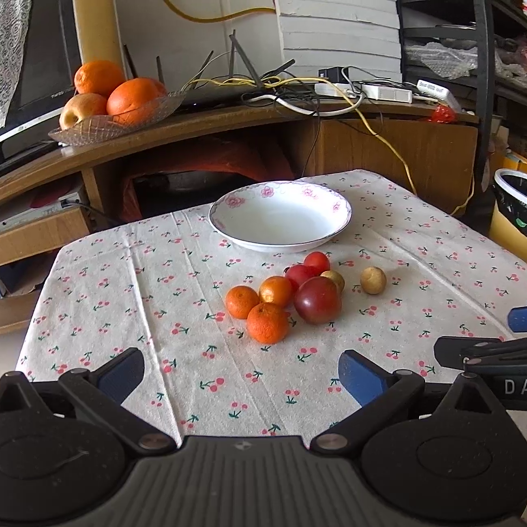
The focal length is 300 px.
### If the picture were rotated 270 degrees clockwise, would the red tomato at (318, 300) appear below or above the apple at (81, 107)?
Above

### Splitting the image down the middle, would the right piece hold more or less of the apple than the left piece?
Less

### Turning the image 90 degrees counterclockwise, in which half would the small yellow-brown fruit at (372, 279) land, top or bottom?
Top

